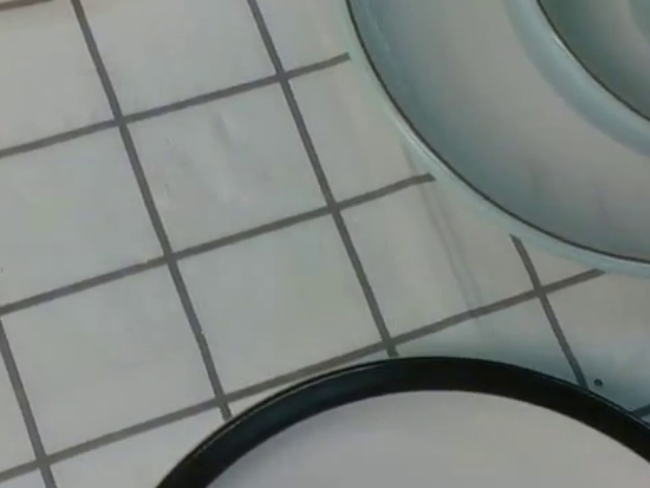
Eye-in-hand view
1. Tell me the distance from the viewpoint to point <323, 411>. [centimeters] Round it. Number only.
30
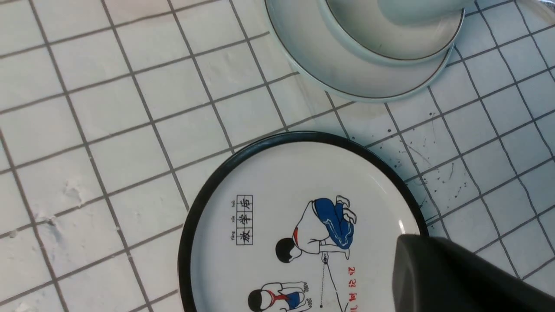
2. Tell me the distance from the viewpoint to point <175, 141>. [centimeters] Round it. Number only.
29
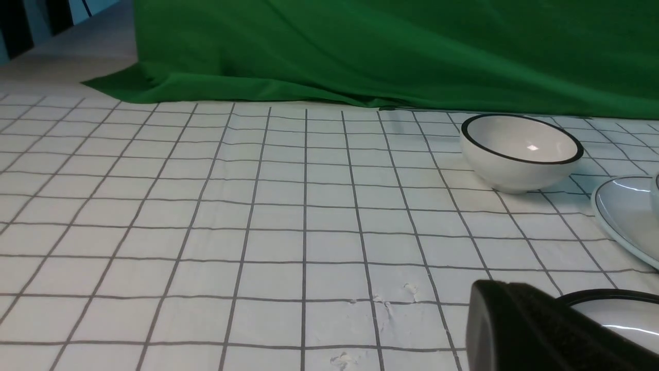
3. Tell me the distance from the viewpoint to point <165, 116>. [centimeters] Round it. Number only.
56
